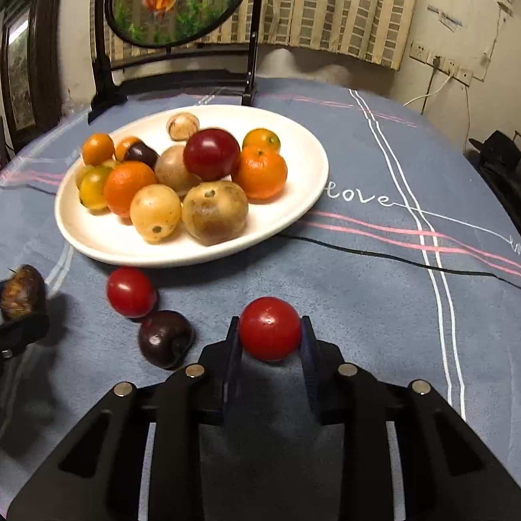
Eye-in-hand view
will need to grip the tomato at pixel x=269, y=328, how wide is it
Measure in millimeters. 28
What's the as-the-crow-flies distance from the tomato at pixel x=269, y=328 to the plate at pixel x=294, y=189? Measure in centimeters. 13.2
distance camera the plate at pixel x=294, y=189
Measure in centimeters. 20.0
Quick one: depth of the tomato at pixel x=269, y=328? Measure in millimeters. 105
